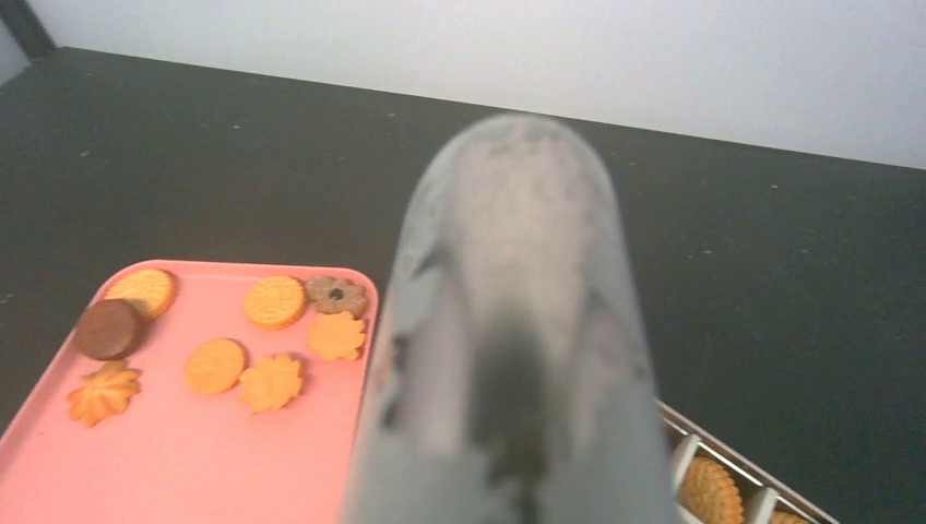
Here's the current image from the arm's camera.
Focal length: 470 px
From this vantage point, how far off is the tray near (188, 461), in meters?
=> 0.297 m from the camera.
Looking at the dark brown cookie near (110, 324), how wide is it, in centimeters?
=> roughly 4.5 cm
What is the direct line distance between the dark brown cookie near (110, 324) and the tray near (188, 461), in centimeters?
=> Roughly 11.7 cm in a straight line.
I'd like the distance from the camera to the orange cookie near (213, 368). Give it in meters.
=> Roughly 0.331 m.
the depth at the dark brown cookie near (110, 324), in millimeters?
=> 333 mm or so.
